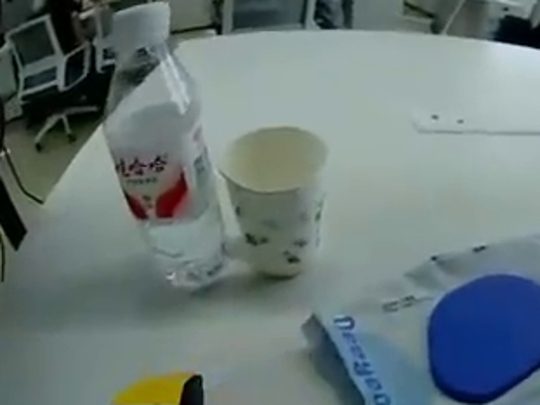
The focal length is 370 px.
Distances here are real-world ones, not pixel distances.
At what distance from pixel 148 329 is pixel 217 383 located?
0.212 ft

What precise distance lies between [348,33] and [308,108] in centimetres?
49.5

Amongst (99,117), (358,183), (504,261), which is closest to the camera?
(504,261)

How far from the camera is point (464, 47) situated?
0.750m

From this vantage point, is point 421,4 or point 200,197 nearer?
point 200,197

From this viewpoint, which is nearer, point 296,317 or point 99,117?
point 296,317

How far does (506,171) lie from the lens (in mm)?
325

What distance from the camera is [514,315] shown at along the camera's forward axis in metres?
0.181

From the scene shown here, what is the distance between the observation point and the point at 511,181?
1.016 feet

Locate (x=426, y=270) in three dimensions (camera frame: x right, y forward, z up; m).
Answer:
(0.101, 0.222, -0.045)

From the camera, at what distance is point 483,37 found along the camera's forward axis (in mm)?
2464

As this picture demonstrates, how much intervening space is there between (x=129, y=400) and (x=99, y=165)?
37.9 centimetres

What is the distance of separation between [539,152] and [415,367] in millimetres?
338

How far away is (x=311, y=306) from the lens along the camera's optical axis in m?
0.228

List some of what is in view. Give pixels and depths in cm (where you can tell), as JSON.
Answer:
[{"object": "paper cup", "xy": [276, 200], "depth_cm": 19.8}, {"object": "clear water bottle", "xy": [160, 171]}, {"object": "white table", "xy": [382, 171], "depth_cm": 34.1}, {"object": "thin white strip", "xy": [492, 124], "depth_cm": 41.3}]

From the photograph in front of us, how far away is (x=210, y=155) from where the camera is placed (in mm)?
395

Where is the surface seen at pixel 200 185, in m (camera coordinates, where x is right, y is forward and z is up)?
(-0.040, 0.210, 0.010)

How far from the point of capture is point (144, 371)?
0.204 m
